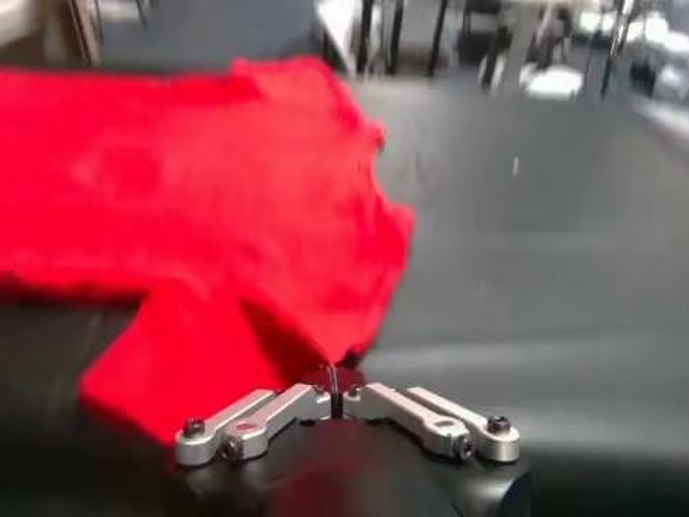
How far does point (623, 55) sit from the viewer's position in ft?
4.736

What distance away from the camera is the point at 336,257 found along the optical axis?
352 millimetres

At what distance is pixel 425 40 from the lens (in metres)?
3.798

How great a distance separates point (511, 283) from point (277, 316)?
0.617 feet

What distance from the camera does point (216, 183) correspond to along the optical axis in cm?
41.4

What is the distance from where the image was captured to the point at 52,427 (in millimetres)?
231

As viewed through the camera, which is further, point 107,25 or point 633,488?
point 107,25

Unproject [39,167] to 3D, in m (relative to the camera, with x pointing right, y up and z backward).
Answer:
(-0.281, 0.084, -0.405)

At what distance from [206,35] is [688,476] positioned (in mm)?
4123

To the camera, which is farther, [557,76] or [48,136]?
[557,76]

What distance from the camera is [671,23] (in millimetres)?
1593

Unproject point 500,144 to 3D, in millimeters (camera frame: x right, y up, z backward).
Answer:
(183, 135, -563)

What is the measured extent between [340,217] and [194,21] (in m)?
4.276

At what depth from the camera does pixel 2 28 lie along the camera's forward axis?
36.05 inches

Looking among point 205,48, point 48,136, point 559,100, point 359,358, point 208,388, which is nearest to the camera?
point 208,388

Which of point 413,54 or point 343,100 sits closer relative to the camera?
point 343,100

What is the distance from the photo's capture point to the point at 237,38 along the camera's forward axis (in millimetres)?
3672

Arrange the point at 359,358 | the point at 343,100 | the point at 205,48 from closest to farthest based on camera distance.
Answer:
the point at 359,358, the point at 343,100, the point at 205,48

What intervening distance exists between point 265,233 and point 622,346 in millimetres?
264

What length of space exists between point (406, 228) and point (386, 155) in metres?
0.149

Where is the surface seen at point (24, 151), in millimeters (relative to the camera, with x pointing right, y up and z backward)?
(-314, 105, -429)

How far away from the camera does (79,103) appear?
0.529 metres

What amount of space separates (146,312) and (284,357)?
89 mm
